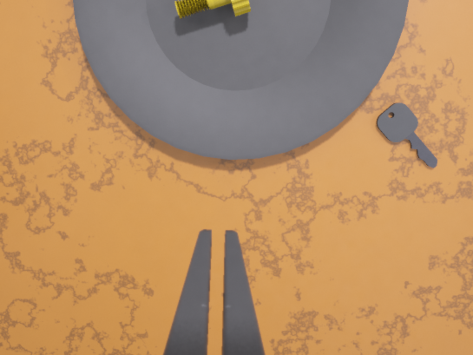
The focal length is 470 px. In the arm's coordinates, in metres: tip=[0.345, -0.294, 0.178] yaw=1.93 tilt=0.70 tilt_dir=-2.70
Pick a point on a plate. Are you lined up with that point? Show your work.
Plate: at (243, 59)
Where the gripper would land if it went straight down: (240, 150)
Gap right in the image ≈ -0.002 m
Gap up in the image ≈ 0.061 m
Image right, in the arm's axes = (cos(yaw), sin(yaw)) = (cos(1.93), sin(1.93)) = (-0.352, 0.936)
Image up, in the arm's axes = (-sin(yaw), cos(yaw)) = (-0.936, -0.352)
Move = gap right · image right + gap up · image up = -0.002 · (-0.352, 0.936) + 0.061 · (-0.936, -0.352) = (-0.056, -0.023) m
Goal = tip + move = (0.345, -0.294) + (-0.056, -0.023) = (0.289, -0.317) m
Distance to move = √((-0.056)² + (-0.023)²) = 0.061 m
Lined up (within 0.02 m)? 0.061 ≥ 0.02, so no
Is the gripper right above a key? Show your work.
Key: at (404, 130)
Where the gripper would land if it went straight down: (240, 150)
Gap right in the image ≈ 0.110 m
Gap up in the image ≈ 0.016 m
Image right, in the arm's axes = (cos(yaw), sin(yaw)) = (cos(1.93), sin(1.93)) = (-0.352, 0.936)
Image up, in the arm's axes = (-sin(yaw), cos(yaw)) = (-0.936, -0.352)
Move = gap right · image right + gap up · image up = 0.110 · (-0.352, 0.936) + 0.016 · (-0.936, -0.352) = (-0.054, 0.097) m
Goal = tip + move = (0.345, -0.294) + (-0.054, 0.097) = (0.291, -0.197) m
Distance to move = √((-0.054)² + 0.097²) = 0.111 m
Lined up (within 0.02 m)? 0.111 ≥ 0.02, so no
